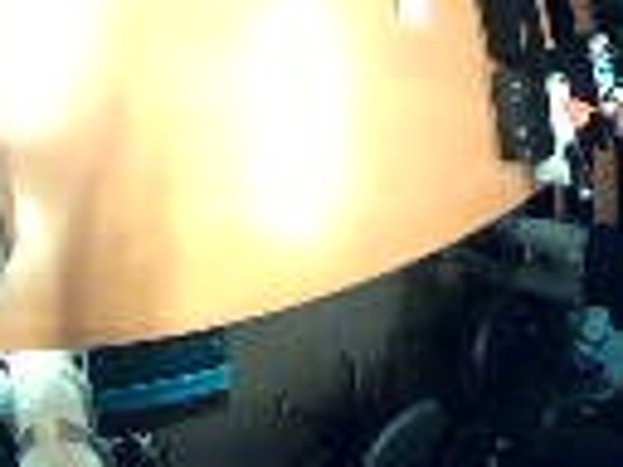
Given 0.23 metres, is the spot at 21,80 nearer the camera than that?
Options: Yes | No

No

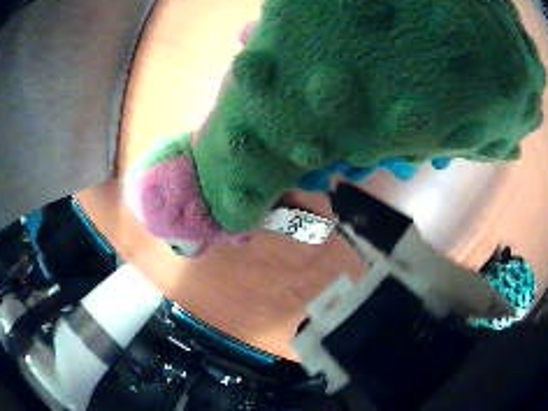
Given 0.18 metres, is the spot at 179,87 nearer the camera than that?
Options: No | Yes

Yes

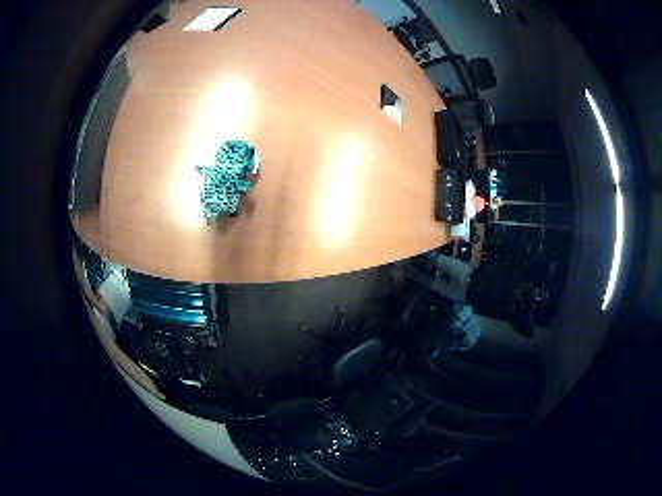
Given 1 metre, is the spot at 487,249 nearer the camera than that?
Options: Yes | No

No

